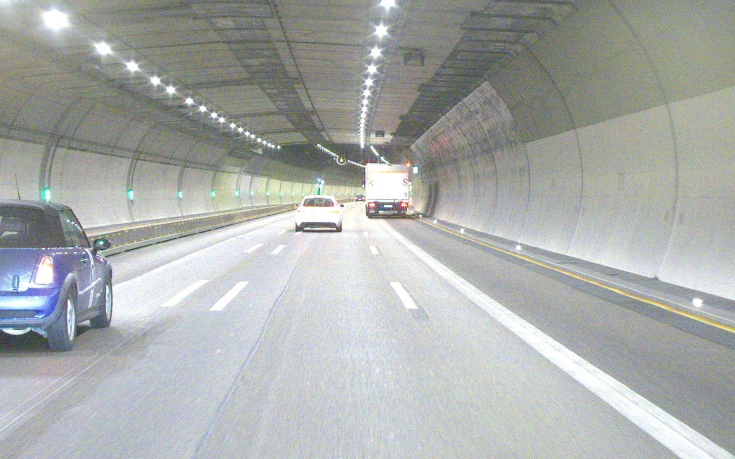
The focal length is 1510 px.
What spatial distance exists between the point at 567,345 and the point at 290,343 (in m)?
2.78

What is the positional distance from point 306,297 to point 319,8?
1080 centimetres

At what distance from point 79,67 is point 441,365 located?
27.8m

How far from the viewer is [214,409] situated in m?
10.6

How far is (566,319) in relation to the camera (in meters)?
18.3

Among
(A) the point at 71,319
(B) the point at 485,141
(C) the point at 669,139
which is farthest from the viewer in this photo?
(B) the point at 485,141

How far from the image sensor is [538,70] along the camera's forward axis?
37.9m

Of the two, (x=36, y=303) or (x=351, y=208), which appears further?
(x=351, y=208)

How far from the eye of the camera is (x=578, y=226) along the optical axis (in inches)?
1449

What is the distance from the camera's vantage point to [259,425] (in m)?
9.88

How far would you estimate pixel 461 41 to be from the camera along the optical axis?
36346 mm

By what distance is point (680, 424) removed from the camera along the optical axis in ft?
33.0

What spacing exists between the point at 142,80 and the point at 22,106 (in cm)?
502

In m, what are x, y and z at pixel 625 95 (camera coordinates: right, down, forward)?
(5.03, -2.60, 29.50)

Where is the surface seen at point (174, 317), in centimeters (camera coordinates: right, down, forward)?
(-231, 105, 1810)

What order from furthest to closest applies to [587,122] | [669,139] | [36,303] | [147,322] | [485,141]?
[485,141] → [587,122] → [669,139] → [147,322] → [36,303]

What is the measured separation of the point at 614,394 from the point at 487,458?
3049 mm

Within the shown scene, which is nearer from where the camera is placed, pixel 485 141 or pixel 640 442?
pixel 640 442

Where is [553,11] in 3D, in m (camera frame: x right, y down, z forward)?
(3.63, -4.21, 29.35)

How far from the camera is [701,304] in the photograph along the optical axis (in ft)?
64.7

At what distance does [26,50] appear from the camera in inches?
1408

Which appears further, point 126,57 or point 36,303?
point 126,57

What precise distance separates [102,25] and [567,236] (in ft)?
42.4
